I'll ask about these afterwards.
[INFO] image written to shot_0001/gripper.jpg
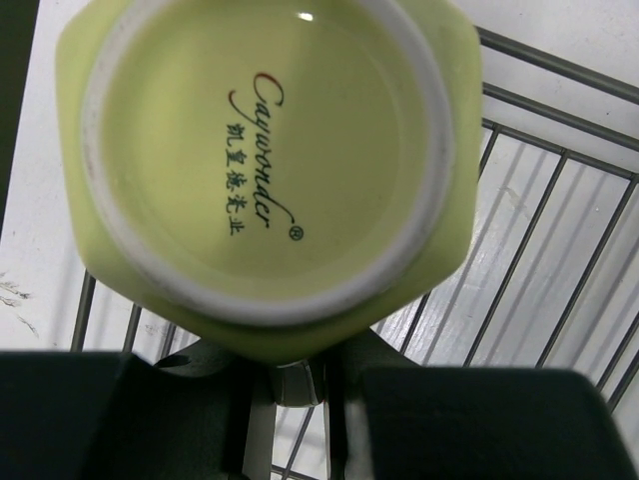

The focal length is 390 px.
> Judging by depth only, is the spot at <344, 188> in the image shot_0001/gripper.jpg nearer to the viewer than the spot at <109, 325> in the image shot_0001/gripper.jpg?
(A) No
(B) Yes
B
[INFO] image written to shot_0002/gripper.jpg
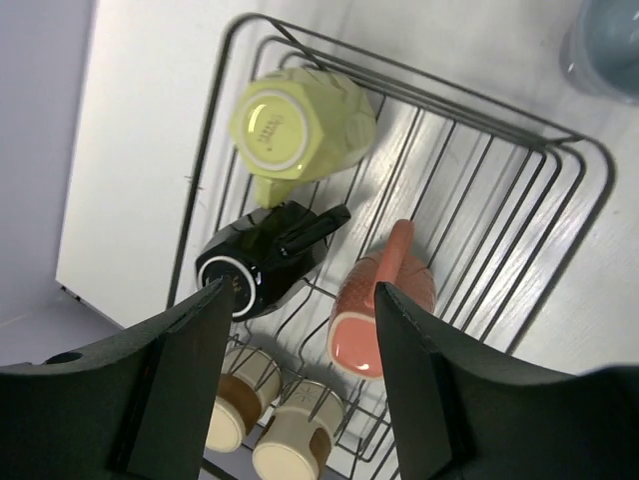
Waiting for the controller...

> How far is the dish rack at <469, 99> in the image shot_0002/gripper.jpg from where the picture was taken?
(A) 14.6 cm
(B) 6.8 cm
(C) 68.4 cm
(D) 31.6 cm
D
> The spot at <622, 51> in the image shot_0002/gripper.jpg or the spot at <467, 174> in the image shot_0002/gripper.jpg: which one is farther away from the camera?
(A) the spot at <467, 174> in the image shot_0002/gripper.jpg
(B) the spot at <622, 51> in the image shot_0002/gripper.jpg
A
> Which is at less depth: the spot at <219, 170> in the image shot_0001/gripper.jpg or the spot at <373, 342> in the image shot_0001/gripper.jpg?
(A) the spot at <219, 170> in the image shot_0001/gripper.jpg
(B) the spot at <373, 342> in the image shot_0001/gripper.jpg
A
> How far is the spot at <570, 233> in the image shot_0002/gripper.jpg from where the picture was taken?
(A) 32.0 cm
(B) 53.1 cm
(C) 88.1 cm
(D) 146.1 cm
A
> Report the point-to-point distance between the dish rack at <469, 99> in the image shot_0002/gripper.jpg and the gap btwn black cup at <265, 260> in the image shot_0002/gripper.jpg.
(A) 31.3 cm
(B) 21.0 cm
B
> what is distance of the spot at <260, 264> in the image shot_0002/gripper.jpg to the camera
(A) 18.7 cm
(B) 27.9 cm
B
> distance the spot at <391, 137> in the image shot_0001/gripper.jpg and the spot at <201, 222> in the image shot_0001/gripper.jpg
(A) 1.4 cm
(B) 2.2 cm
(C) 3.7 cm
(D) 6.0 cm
C
